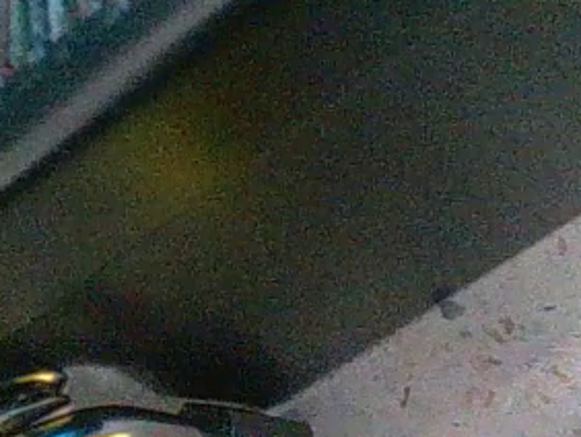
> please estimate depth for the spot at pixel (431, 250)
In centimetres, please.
Approximately 10.6 centimetres.
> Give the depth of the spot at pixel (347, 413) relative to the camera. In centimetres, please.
Somewhere near 12.4 centimetres.
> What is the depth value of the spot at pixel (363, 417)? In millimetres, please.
Looks like 123 millimetres.
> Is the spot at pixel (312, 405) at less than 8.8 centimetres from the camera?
No
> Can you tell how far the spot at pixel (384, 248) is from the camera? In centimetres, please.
About 9.9 centimetres from the camera.
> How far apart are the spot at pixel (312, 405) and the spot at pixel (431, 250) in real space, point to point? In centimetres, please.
It's about 3.6 centimetres.
